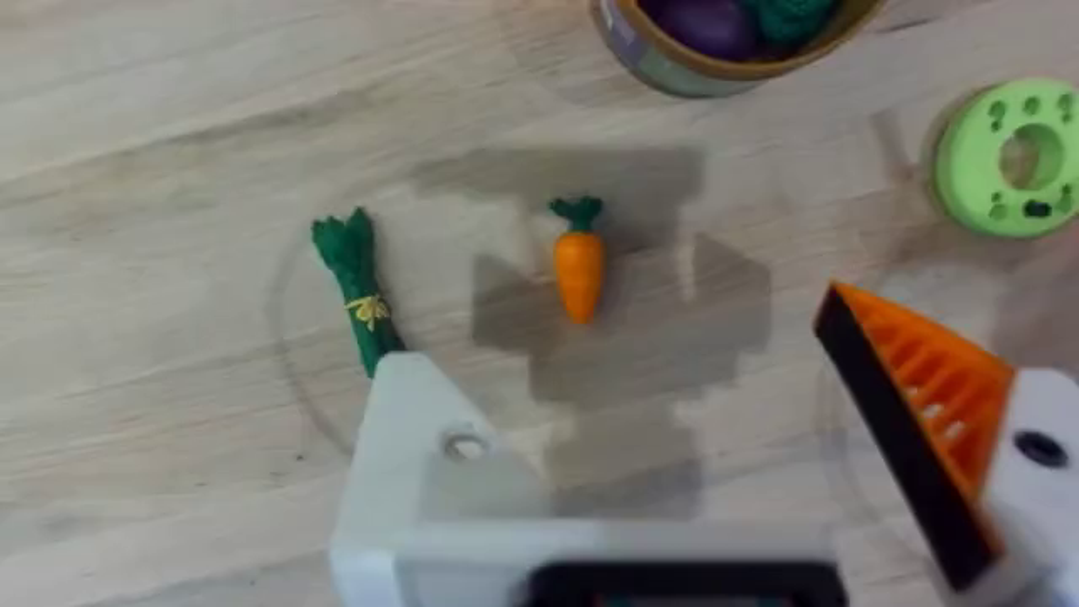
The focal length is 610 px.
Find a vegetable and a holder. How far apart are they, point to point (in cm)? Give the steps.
Vegetable: at (577, 273), depth ≈ 35.9 cm
Holder: at (654, 64), depth ≈ 33.7 cm
Offset in the image plane ≈ 12.1 cm
Depth offset = 35.9 - 33.7 = 2.2 cm
Distance = sqrt(offset in the image plane^2 + depth offset^2) = sqrt(12.1^2 + 2.2^2) = 12.3 cm
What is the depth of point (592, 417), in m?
0.389
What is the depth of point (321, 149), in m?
0.389
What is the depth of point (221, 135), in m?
0.389
